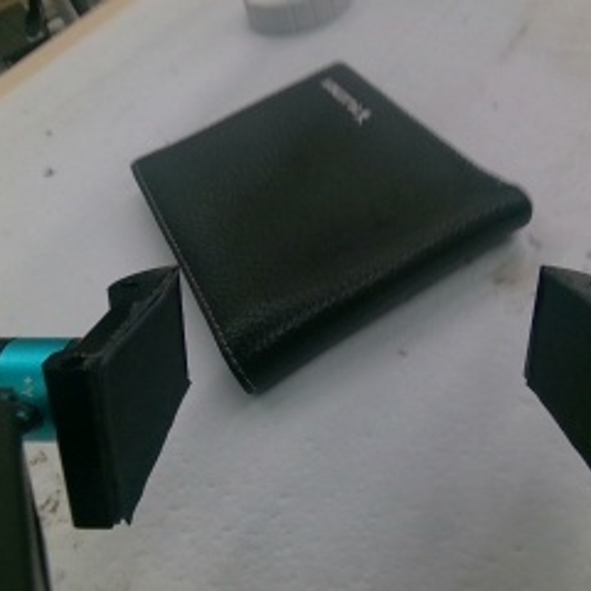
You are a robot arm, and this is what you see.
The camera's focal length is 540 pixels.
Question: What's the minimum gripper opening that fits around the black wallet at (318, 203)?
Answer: 9.2 cm

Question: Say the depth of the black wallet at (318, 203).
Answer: 17.1 cm

